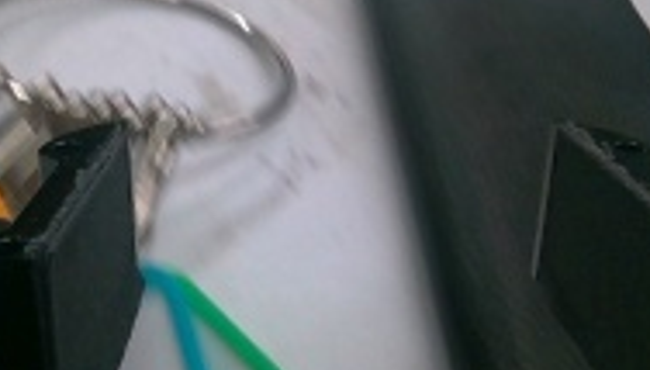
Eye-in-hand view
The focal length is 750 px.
Q: I wonder if the spot at (261,36) is further away from the camera than the spot at (323,337). (Y/N)
A: Y.
Q: Depth estimate for the flat black phone-like slab at (475,126), please.
A: Approx. 8.2 inches.
Q: Which is the more faraway one, the spot at (582,205) or the spot at (485,202)?
A: The spot at (485,202).
Q: Depth ordering question: the spot at (181,267) in front of the spot at (554,81) relative to the camera? (Y/N)
A: Y.
Q: Say the depth of the spot at (586,254).
A: Approx. 3.9 inches.
